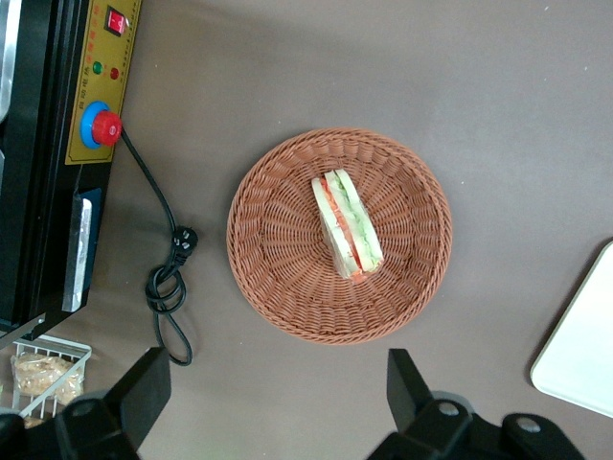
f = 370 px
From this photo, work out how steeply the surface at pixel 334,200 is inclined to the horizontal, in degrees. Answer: 46
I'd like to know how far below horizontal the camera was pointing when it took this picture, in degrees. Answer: 77
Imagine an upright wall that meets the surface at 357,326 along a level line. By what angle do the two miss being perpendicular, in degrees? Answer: 61
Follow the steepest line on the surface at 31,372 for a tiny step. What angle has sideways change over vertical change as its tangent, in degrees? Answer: 76
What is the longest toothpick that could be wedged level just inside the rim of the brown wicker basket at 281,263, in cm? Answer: 27
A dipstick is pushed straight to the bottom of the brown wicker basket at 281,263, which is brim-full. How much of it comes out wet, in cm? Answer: 4
